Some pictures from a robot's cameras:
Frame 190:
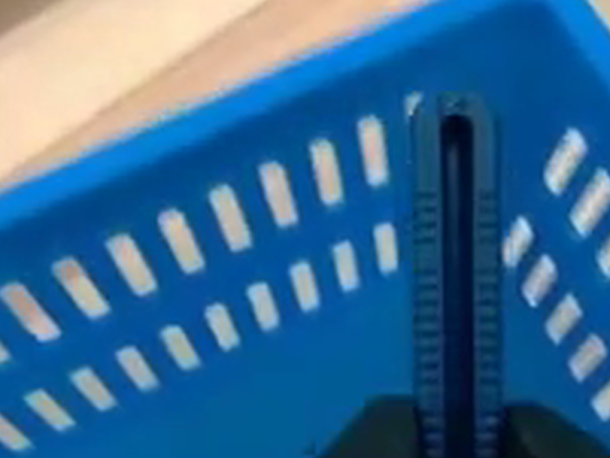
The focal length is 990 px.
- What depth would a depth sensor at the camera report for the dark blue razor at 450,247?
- around 4.3 in
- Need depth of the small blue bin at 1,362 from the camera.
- around 5.3 in
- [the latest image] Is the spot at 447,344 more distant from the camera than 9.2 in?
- no
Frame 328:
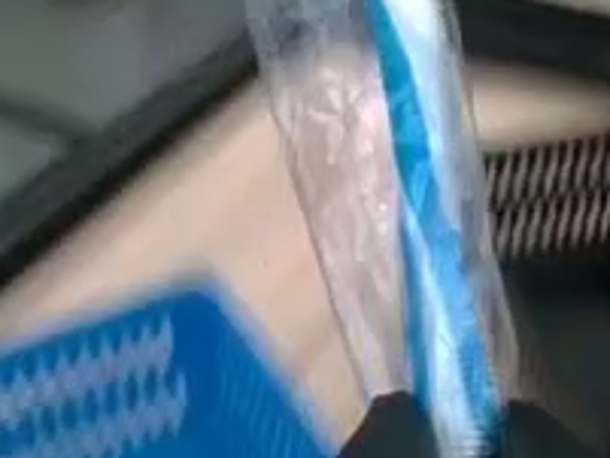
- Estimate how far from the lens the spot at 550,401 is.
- around 12.3 in
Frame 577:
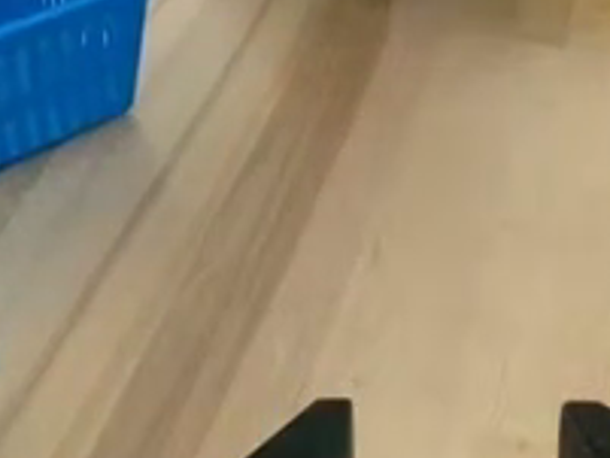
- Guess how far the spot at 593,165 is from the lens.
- around 12.9 in
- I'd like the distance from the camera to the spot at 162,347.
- around 10.8 in
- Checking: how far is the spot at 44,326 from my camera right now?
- around 11.0 in
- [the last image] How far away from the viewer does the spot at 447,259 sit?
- around 11.7 in
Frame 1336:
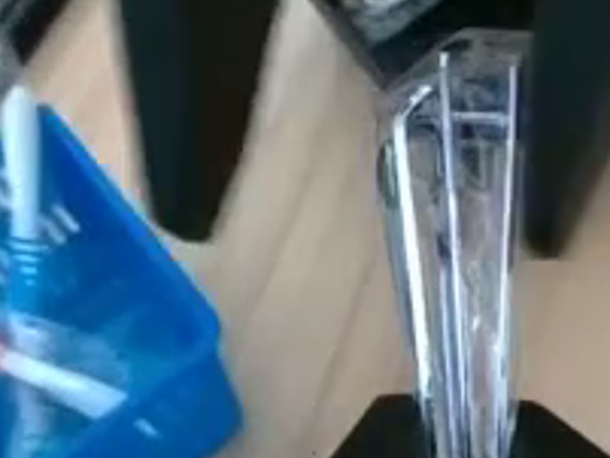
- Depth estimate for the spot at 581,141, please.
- around 4.2 in
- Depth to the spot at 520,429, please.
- around 3.7 in
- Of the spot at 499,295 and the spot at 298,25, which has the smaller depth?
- the spot at 499,295
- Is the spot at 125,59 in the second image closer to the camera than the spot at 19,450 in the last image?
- no
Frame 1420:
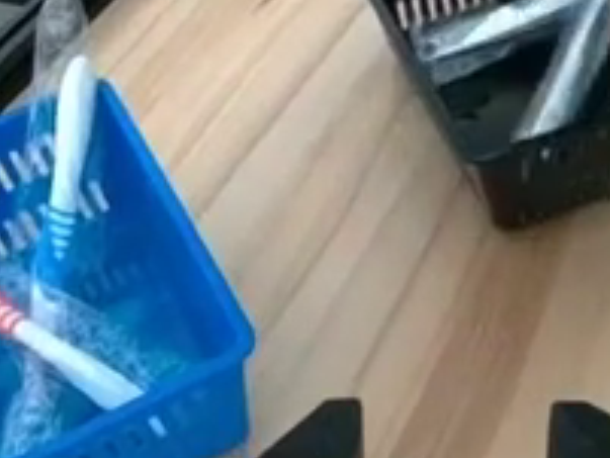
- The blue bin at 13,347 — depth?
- around 12.8 in
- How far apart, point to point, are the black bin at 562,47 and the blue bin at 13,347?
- around 9.5 in
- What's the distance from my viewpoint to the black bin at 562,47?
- around 15.7 in
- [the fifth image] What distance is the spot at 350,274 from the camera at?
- around 14.1 in
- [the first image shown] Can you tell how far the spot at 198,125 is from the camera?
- around 4.6 in
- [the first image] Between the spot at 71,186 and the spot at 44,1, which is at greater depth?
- the spot at 44,1
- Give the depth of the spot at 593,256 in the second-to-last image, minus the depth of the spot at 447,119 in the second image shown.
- 8.2 in
